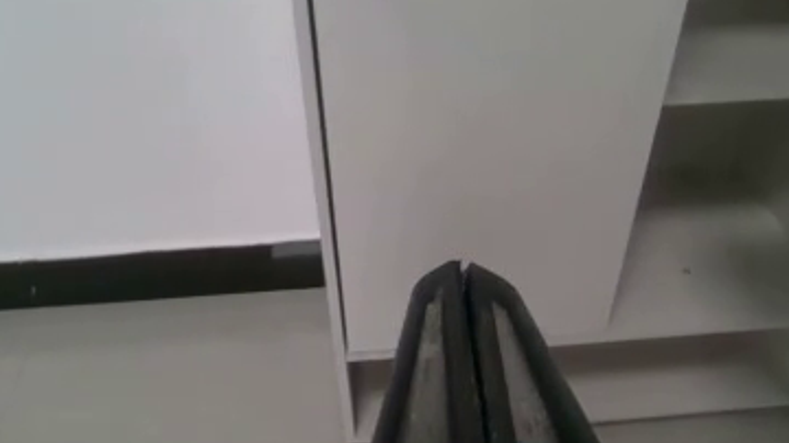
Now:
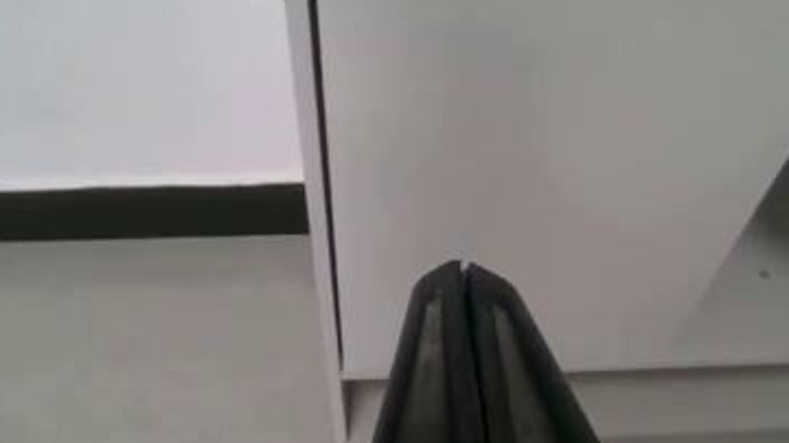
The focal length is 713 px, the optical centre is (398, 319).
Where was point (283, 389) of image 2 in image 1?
[301, 401]
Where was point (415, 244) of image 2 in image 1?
[397, 226]
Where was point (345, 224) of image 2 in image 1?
[345, 211]
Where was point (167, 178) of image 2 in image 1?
[200, 242]
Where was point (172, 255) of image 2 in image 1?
[203, 307]
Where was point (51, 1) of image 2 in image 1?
[117, 101]
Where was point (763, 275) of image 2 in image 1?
[683, 268]
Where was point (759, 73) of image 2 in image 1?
[617, 76]
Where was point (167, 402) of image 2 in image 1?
[204, 417]
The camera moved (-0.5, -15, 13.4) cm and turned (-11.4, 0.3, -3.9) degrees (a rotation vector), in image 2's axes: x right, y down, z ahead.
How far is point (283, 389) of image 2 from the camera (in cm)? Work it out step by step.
In image 1: (301, 401)
Lens distortion: small
With the camera's turn undone = (301, 401) rotated by (11.4, -0.3, 3.9) degrees = (297, 252)
Shift in y = 252 - 389 = -137 px
Pixels from centre = 252 - 319 = -67 px
Depth = (focal length * move down - pixels from centre * move ahead) / shift = (713 * (-15) - (-67) * 13.4) / (-137) = (-10695 - (-897.8)) / (-137) = -9797.2 / (-137) = 71.5 cm
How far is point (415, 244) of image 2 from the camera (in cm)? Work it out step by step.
In image 1: (397, 226)
Lens distortion: small
With the camera's turn undone = (397, 226) rotated by (11.4, -0.3, 3.9) degrees = (405, 76)
Shift in y = 76 - 244 = -168 px
Pixels from centre = 76 - 319 = -243 px
Depth = (focal length * move down - pixels from centre * move ahead) / shift = (713 * (-15) - (-243) * 13.4) / (-168) = (-10695 - (-3256.2)) / (-168) = -7438.8 / (-168) = 44.3 cm
